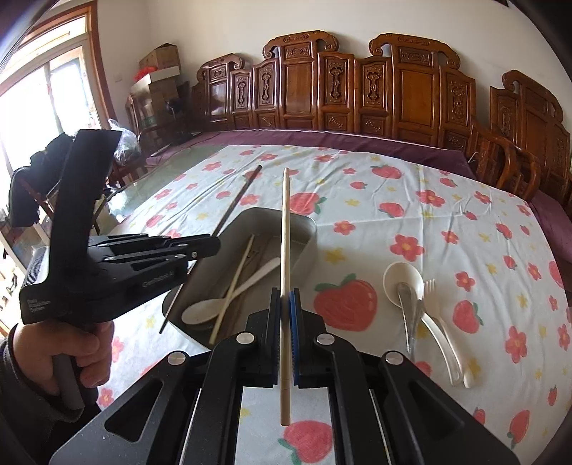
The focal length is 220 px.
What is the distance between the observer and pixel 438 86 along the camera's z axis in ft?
2.326

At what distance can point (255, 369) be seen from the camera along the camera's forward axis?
2.68 inches

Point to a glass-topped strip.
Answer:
[143,190]

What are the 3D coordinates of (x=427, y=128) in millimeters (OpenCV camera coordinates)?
(753, -593, 868)

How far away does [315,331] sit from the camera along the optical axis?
87 millimetres

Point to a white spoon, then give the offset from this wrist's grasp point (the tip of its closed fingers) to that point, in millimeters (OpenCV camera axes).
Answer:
(204, 311), offset (-99, 49, 119)

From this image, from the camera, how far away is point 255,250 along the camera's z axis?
338 millimetres

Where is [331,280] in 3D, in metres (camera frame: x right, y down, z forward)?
(0.062, 0.051, 0.281)

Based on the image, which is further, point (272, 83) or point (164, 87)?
point (164, 87)

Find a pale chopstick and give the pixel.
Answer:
(285, 229)

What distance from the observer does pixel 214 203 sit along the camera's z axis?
468 mm

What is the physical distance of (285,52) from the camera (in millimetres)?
1013

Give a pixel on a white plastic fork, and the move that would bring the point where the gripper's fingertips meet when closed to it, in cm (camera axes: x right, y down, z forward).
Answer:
(434, 311), offset (18.4, 5.0, 8.7)

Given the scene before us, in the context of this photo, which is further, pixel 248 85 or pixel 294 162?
pixel 248 85

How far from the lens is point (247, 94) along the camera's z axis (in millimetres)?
1300

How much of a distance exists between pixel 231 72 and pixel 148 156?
2.966 ft

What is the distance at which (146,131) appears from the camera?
131.7cm

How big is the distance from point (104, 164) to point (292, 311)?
0.123 metres

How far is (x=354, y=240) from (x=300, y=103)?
1.194 meters

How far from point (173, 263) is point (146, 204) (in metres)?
0.532

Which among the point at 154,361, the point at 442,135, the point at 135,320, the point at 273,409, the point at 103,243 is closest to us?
the point at 103,243
